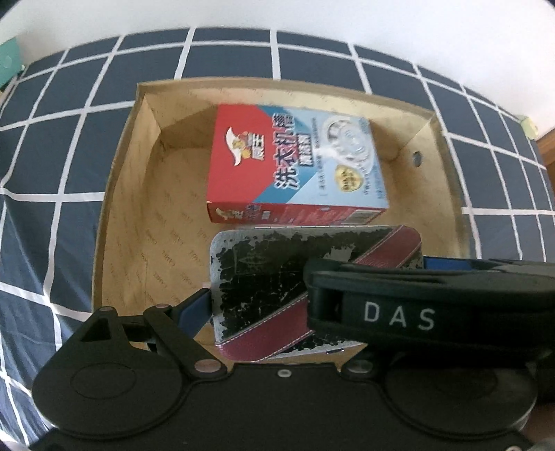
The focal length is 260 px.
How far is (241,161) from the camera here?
0.225 meters

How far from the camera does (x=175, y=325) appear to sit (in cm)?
8.2

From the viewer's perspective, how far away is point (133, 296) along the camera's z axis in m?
0.221

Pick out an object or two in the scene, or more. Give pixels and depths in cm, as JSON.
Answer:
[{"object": "maroon diagonal strap", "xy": [267, 331], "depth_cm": 13.0}, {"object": "open cardboard box", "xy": [121, 180], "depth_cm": 18.0}]

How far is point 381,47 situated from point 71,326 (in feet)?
2.279

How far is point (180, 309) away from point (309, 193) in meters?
0.153

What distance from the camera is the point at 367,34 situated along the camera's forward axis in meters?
0.382

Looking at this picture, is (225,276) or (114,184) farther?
(114,184)

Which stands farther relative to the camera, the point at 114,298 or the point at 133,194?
the point at 133,194

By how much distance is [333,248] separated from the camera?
14.8 cm

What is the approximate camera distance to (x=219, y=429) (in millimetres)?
39

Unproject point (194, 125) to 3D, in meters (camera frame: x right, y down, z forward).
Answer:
(-0.105, -0.121, 0.273)

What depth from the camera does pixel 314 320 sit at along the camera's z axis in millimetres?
84

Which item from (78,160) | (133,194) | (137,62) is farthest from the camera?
(137,62)

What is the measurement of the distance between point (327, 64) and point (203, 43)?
232 mm

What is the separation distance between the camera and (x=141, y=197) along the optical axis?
23.7cm

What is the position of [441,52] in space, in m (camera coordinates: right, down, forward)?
(0.331, -0.373, 0.375)

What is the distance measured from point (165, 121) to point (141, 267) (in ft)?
0.551
